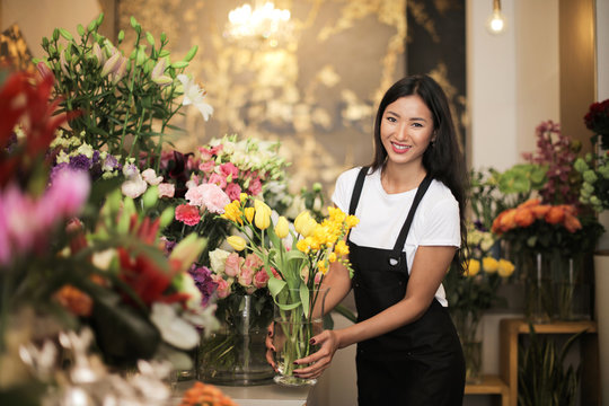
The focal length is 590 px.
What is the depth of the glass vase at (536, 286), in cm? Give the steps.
Edge pixels: (536, 252), (539, 320)
Actual size: about 32.0 cm
Apparent size = sqrt((539 - 536)^2 + (320 - 252)^2) = 68 px
Distance from the camera = focal length * actual size / apparent size = 590 * 32.0 / 68 = 277.6 cm
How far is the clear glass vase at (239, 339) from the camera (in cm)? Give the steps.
Edge pixels: (234, 293), (234, 386)
Actual size: about 20.3 cm
Apparent size = 386 - 293 = 93 px
Distance from the camera = focal length * actual size / apparent size = 590 * 20.3 / 93 = 128.8 cm
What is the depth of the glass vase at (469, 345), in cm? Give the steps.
Edge pixels: (462, 309), (478, 382)
Actual size: about 34.8 cm
Apparent size = sqrt((478 - 462)^2 + (382 - 309)^2) = 75 px
Distance from the camera = focal length * actual size / apparent size = 590 * 34.8 / 75 = 273.8 cm
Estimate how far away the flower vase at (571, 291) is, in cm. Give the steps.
Edge pixels: (573, 257), (573, 320)
Actual size: about 29.5 cm
Apparent size = 320 - 257 = 63 px
Distance from the camera = focal length * actual size / apparent size = 590 * 29.5 / 63 = 276.3 cm
